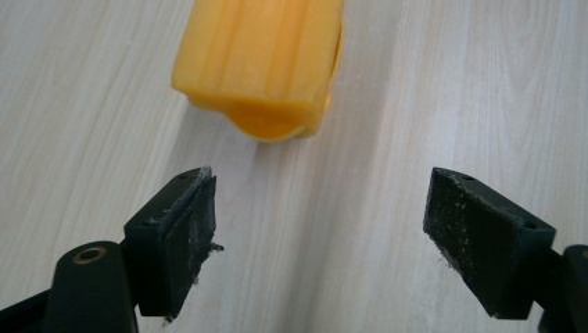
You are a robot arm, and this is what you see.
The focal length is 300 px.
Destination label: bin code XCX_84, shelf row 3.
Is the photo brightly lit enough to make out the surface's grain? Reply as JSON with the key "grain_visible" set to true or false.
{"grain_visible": true}
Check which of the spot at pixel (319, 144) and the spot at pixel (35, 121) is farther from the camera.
spot at pixel (35, 121)
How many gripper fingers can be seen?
Two fingers.
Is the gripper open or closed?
It is open.
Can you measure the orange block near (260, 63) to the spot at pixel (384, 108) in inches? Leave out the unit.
4.3
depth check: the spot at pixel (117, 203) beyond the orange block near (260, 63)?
Yes.
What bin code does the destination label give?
The destination label gives the bin code XCX_84.
